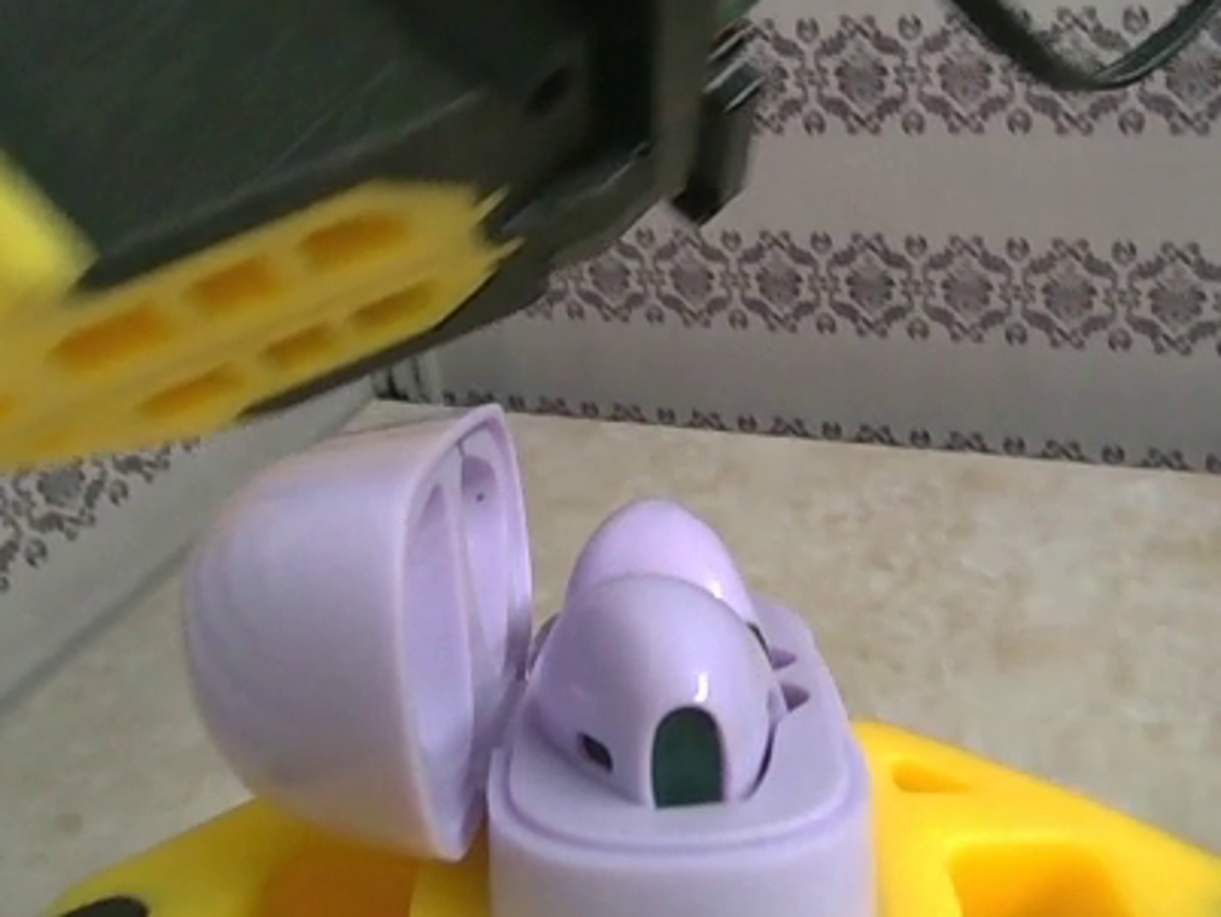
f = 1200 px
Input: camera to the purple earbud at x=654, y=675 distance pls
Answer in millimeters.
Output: The purple earbud at x=654, y=675 sits about 58 millimeters away.
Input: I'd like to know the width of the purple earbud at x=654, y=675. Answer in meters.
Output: I'd put it at 0.013 meters.
